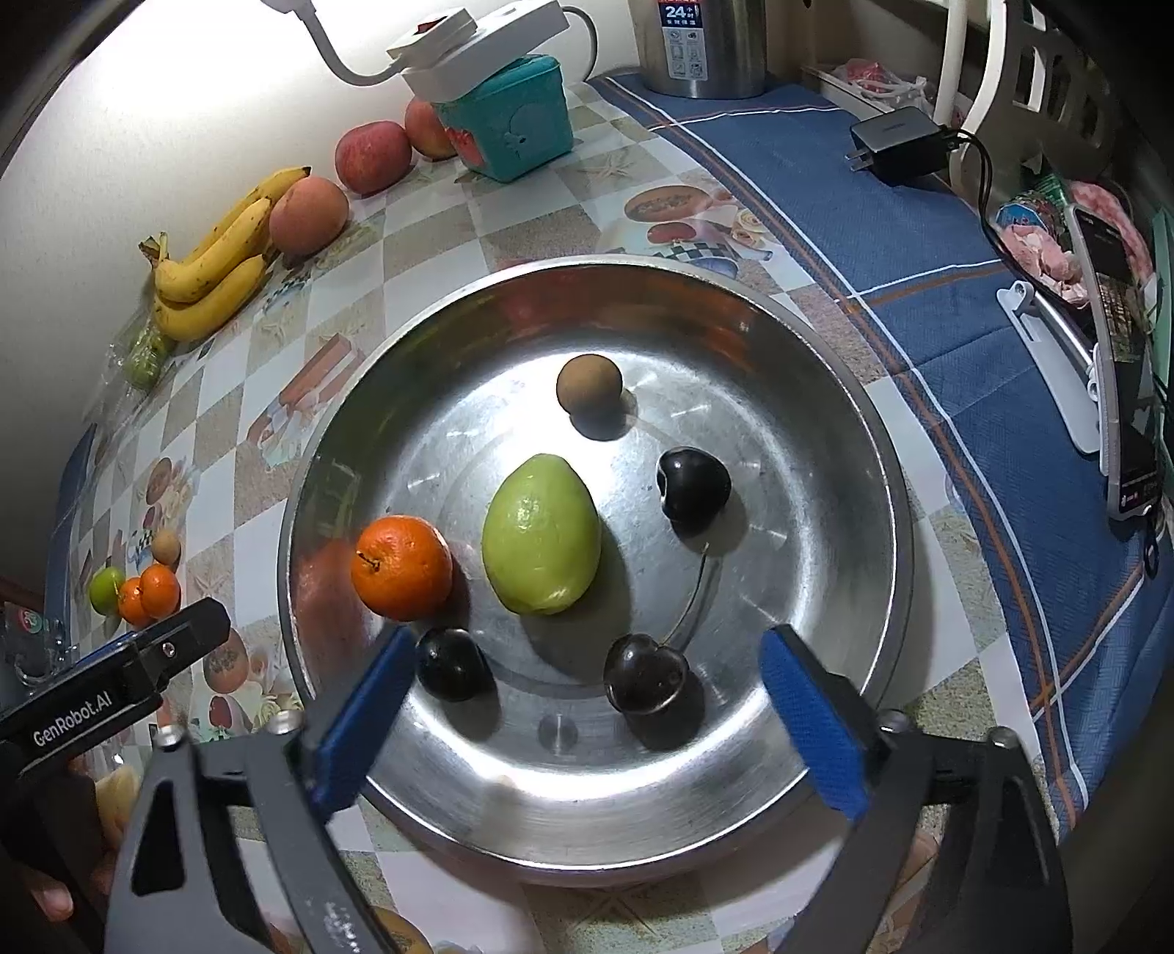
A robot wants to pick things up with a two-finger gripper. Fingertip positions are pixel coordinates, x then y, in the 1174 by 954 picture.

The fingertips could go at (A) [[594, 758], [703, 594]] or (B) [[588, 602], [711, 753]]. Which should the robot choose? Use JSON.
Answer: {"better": "A", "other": "blocked"}

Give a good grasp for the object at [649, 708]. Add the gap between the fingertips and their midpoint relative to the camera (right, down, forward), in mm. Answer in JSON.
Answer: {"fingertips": [[587, 758], [691, 583]], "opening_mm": 72, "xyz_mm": [19, 57, 144]}

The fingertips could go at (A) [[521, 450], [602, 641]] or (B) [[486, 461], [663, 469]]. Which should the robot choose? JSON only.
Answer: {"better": "A", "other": "slips"}

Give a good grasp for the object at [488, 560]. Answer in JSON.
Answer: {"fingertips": [[478, 489], [649, 602]]}

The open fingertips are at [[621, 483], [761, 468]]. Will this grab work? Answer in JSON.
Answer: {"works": true}

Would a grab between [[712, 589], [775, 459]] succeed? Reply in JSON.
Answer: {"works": false, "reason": "misses"}

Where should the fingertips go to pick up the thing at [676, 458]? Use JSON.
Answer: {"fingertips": [[629, 486], [758, 500]]}

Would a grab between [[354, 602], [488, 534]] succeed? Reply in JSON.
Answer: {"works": true}

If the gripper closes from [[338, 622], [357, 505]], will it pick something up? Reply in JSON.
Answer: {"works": false, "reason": "misses"}

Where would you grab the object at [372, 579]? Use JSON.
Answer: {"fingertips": [[396, 648], [442, 502]]}

